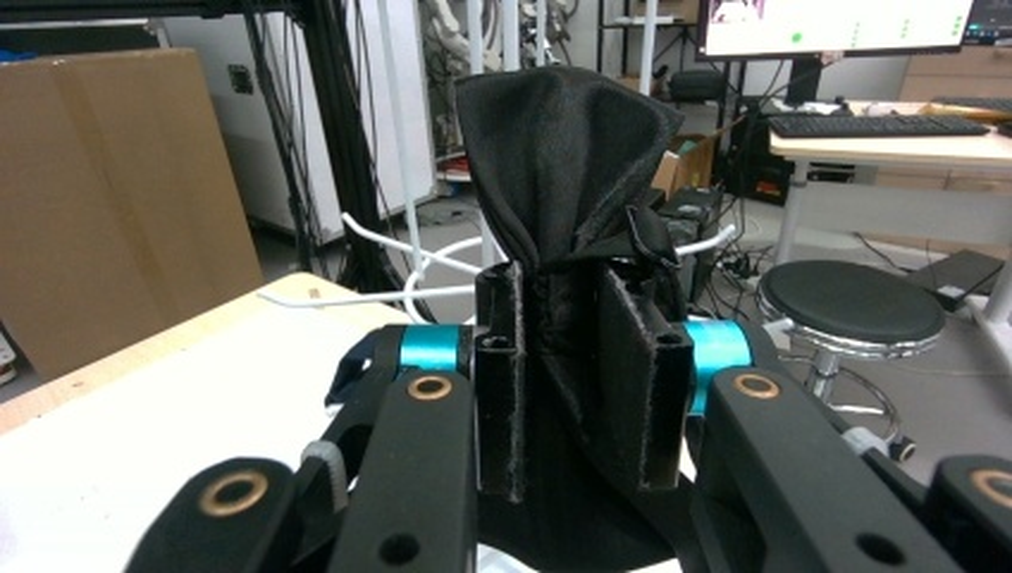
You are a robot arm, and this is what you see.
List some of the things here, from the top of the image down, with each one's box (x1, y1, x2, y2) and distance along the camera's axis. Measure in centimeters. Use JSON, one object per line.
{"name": "whiteboard", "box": [165, 2, 434, 241], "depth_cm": 220.5}
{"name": "cardboard box", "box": [0, 50, 263, 380], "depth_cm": 169.9}
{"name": "black keyboard", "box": [769, 115, 988, 138], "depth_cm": 124.7}
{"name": "wooden desk", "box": [771, 131, 1012, 370], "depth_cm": 146.3}
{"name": "cardboard box", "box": [652, 134, 718, 198], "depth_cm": 241.1}
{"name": "black round stool", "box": [759, 260, 945, 461], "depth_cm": 97.6}
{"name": "wooden desk", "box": [0, 294, 406, 571], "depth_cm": 42.8}

